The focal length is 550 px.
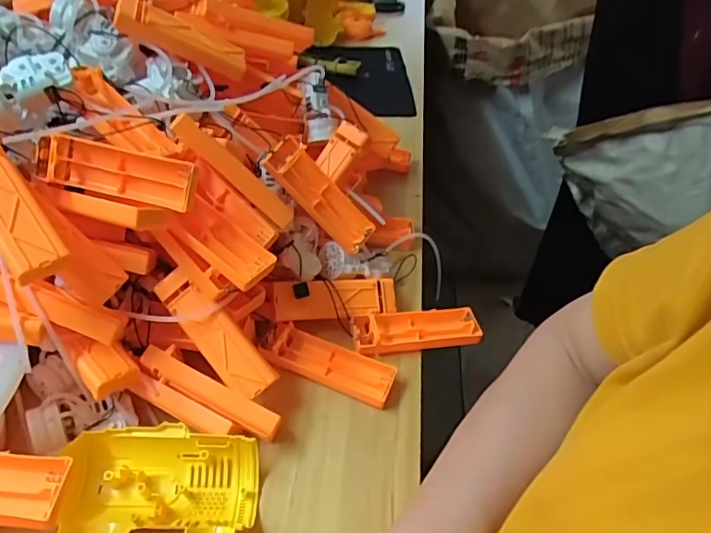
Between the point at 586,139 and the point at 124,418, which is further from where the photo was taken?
the point at 586,139

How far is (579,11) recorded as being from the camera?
121.1 centimetres

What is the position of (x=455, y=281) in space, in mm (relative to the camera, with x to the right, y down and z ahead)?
(257, 39, 1424)

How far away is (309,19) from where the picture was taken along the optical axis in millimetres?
933

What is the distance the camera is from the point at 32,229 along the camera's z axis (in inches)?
12.33

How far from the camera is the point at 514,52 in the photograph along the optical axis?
110.0 centimetres

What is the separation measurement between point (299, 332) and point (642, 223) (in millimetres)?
425

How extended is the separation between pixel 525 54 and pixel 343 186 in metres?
0.785

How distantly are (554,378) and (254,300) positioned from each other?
0.706 feet

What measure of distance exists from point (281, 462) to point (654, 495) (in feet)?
0.796

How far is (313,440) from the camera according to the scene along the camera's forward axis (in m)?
0.398

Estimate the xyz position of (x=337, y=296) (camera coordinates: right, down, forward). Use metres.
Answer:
(-0.016, 0.025, 0.457)

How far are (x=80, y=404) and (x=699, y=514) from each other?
0.360 meters

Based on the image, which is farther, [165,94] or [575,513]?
[165,94]

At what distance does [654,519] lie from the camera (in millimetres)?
211

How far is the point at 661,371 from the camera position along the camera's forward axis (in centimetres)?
24.2

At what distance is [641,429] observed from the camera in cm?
23.3

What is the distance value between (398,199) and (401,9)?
61.0 cm

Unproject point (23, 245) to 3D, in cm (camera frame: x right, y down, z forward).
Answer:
(-19.5, -1.2, 30.9)

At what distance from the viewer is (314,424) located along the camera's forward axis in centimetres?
40.9

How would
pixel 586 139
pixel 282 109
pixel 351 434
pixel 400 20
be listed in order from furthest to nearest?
pixel 400 20 → pixel 586 139 → pixel 282 109 → pixel 351 434

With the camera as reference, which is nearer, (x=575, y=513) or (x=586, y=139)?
(x=575, y=513)

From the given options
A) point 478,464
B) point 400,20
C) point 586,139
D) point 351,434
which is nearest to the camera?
point 478,464
